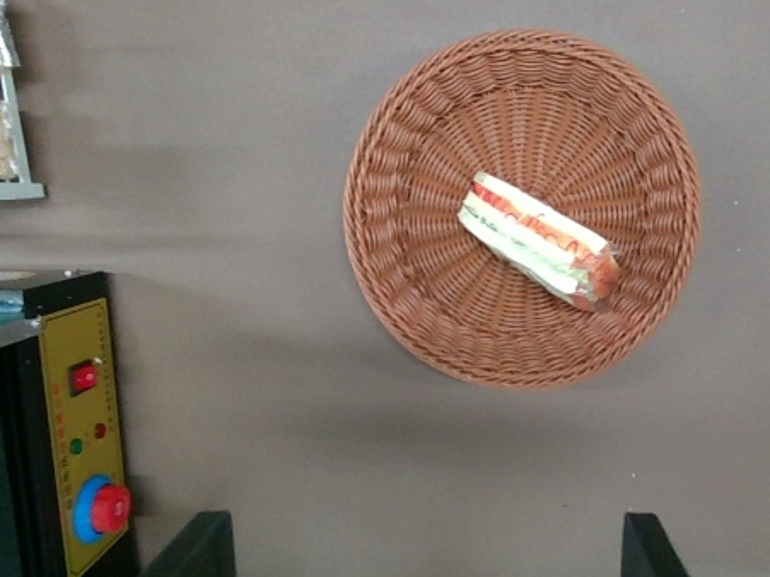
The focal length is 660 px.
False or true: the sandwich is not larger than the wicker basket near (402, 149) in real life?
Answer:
true
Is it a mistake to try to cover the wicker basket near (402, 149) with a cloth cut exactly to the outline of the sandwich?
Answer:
yes
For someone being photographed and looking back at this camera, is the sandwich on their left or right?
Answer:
left
